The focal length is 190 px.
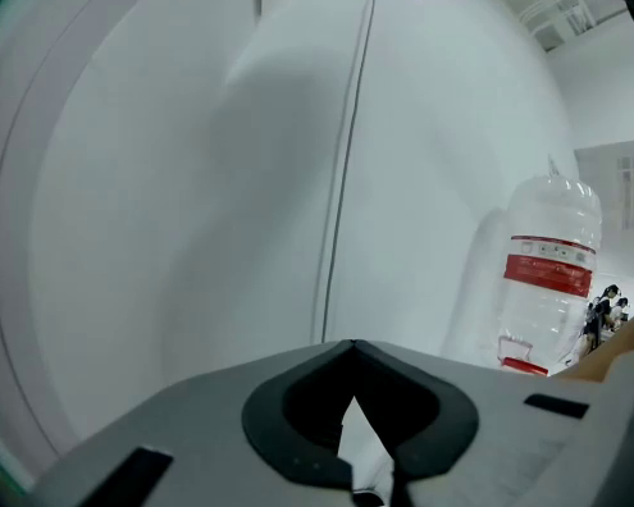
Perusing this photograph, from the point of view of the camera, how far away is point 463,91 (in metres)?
0.329

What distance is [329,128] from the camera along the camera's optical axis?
292 millimetres

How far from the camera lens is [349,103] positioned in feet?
0.958

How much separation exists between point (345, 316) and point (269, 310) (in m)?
0.128

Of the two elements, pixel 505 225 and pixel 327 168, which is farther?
pixel 505 225

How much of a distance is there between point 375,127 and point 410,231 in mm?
207

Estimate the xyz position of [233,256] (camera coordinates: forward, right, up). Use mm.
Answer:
(290, -126, -5)

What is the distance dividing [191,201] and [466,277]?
1.874ft

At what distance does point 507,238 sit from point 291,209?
468 millimetres

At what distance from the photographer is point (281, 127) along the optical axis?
281 mm

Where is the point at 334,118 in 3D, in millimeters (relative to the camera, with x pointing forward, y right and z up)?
(291, 23, 233)

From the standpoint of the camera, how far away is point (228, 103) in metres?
0.263

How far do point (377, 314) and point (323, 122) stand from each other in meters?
0.356

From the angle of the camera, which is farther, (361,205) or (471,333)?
(471,333)

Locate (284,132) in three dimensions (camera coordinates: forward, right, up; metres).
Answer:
(0.282, -0.057, 0.192)

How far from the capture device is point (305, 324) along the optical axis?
0.318m

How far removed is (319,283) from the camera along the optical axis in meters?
0.315

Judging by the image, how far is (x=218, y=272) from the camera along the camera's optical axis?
11.36 inches

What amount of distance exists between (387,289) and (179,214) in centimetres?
36.8

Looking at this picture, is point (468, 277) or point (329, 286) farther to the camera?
point (468, 277)

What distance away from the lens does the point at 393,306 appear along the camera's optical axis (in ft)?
1.128
